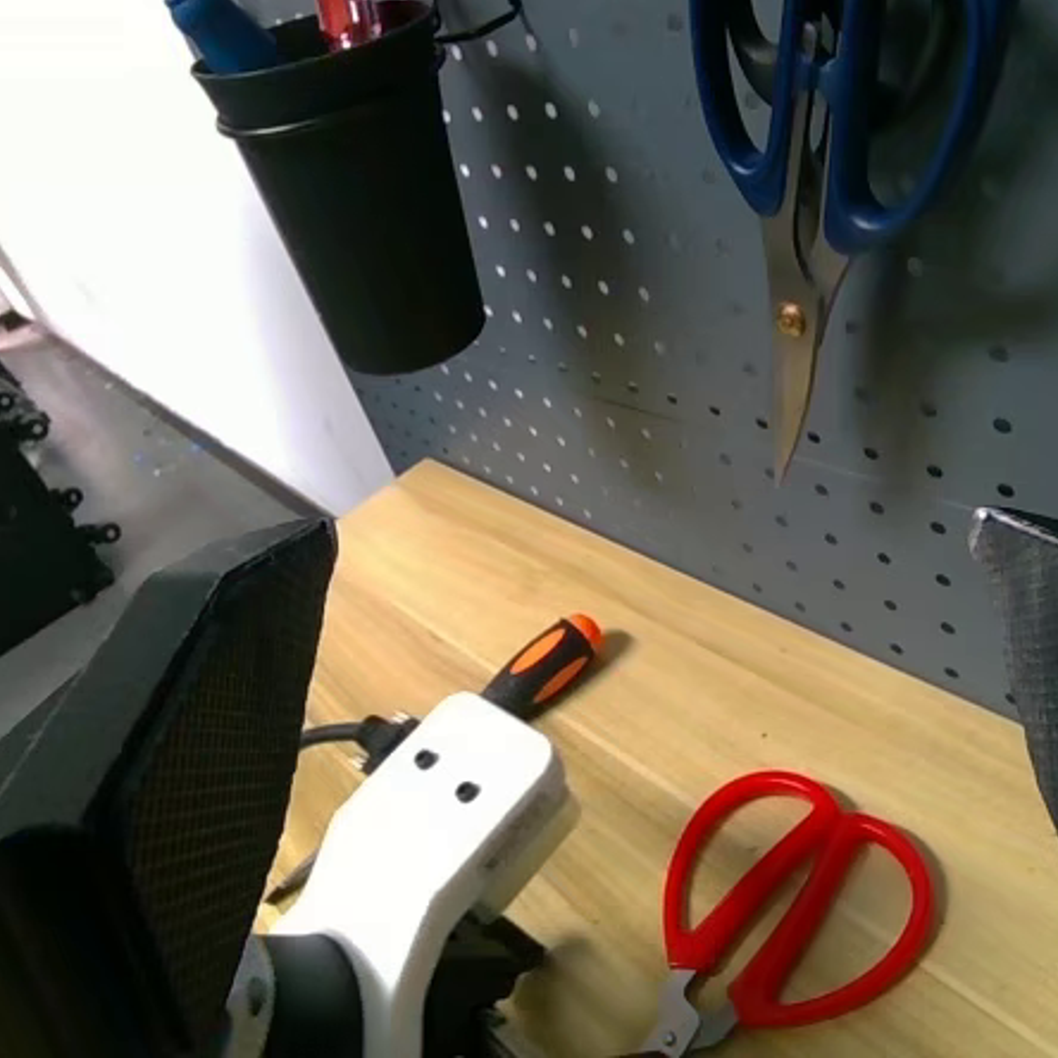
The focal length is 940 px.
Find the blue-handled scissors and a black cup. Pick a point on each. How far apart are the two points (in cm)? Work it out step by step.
Blue-handled scissors: at (806, 187), depth ≈ 24.0 cm
Black cup: at (339, 134), depth ≈ 31.6 cm
Gap across the image ≈ 14.5 cm
Depth gap = 31.6 - 24.0 = 7.6 cm
Total distance = √(gap across the image² + depth gap²) = √(14.5² + 7.6²) = 16.4 cm
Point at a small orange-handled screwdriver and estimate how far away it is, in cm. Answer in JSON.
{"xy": [546, 666], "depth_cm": 42.8}
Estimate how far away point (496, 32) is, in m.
0.34
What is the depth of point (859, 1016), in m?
0.28
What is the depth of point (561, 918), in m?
0.34
